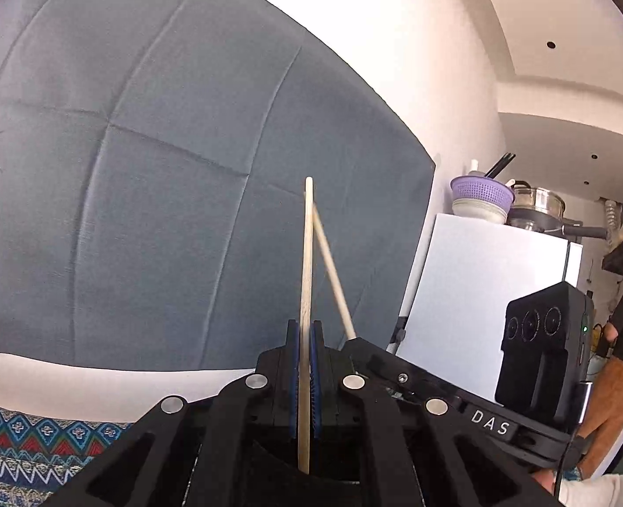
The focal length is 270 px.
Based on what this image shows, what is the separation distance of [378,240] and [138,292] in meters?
0.509

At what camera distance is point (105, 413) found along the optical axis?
0.851ft

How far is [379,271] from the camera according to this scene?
66.1 cm

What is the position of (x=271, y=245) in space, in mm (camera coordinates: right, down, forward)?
(-62, -13, 420)

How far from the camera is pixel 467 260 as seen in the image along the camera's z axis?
2.426ft

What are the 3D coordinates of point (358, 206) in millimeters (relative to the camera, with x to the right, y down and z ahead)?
(96, -98, 547)

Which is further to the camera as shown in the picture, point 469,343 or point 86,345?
point 469,343

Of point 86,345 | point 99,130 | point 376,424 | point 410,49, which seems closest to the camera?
point 376,424

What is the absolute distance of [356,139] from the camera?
1.657ft

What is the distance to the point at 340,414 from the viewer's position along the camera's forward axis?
0.070 m

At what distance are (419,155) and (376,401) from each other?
769 mm

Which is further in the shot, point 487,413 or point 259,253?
point 259,253

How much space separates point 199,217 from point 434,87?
849 mm

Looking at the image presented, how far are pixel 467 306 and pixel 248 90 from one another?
785 millimetres

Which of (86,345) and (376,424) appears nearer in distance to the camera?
(376,424)

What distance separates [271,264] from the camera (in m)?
0.427

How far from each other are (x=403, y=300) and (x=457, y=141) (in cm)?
67.1

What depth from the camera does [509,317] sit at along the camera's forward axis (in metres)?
0.169

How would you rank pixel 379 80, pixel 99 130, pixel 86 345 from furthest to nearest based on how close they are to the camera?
pixel 379 80 → pixel 86 345 → pixel 99 130

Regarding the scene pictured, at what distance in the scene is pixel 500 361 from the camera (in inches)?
23.57

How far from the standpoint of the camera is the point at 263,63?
0.335 metres

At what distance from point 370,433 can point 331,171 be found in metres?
0.462

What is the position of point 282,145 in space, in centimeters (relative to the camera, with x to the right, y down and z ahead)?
(-4.3, -16.7, 39.5)
